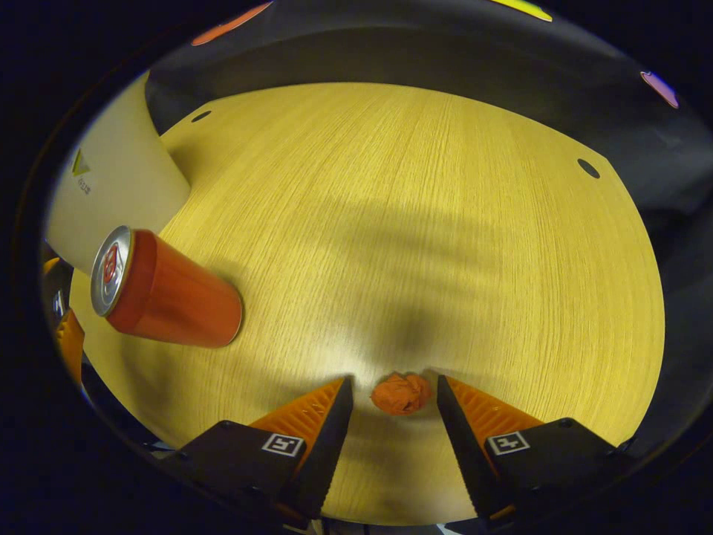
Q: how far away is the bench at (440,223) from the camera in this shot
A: Looks like 181 mm.
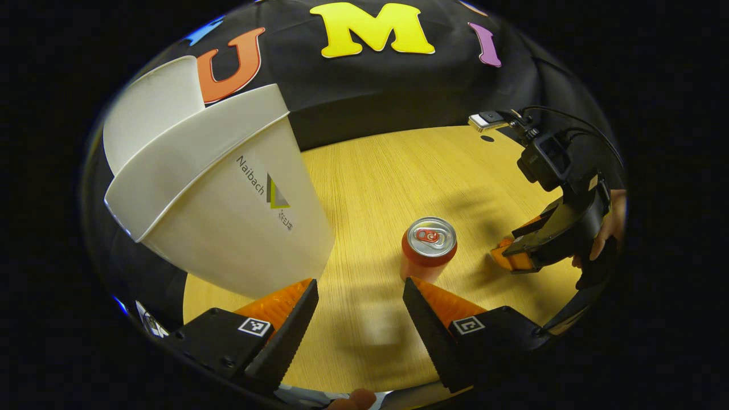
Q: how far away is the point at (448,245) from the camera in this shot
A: Looks like 157 mm.
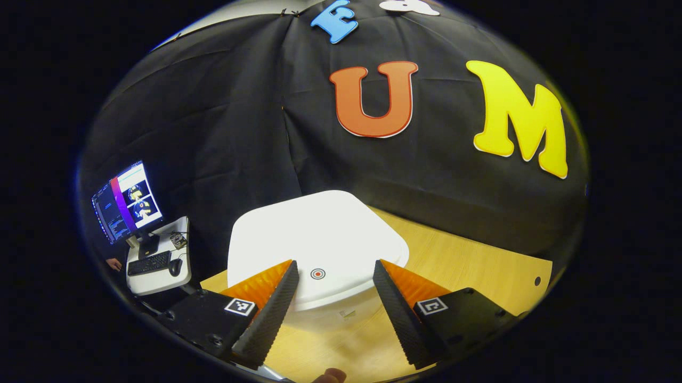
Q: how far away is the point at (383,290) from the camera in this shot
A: Looks like 110 mm.
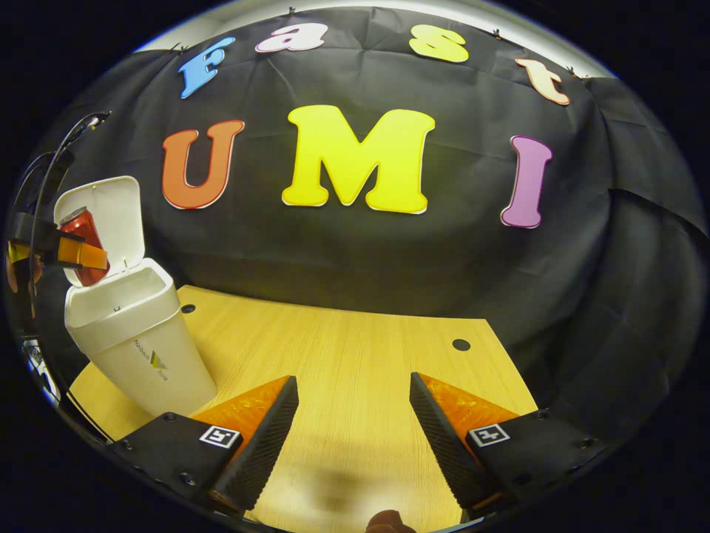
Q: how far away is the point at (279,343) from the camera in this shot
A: Looks like 517 mm.
